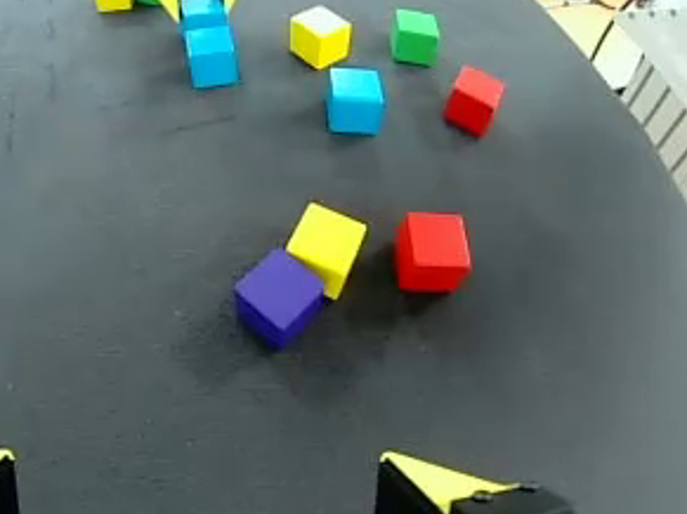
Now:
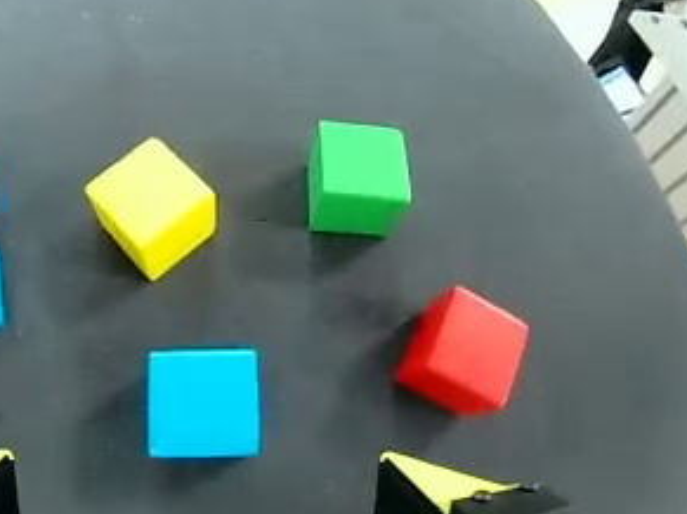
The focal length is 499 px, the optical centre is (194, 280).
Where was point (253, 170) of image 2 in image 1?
[362, 38]
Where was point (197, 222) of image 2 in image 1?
[341, 41]
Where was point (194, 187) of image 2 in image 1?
[341, 22]
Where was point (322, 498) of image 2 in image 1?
[412, 159]
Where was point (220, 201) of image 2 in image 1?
[347, 47]
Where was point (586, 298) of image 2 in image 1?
[549, 110]
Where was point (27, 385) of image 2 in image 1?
[251, 106]
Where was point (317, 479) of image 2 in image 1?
[408, 151]
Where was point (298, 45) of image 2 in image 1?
out of view
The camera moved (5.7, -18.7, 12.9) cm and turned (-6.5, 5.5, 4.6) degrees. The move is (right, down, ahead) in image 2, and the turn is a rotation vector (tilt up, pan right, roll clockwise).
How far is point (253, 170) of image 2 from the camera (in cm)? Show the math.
Same point in image 1: (362, 38)
Lens distortion: too large to triangulate
Depth ≈ 19.1 cm
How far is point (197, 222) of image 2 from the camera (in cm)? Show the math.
Same point in image 1: (341, 41)
Lens distortion: too large to triangulate
Depth ≈ 16.4 cm
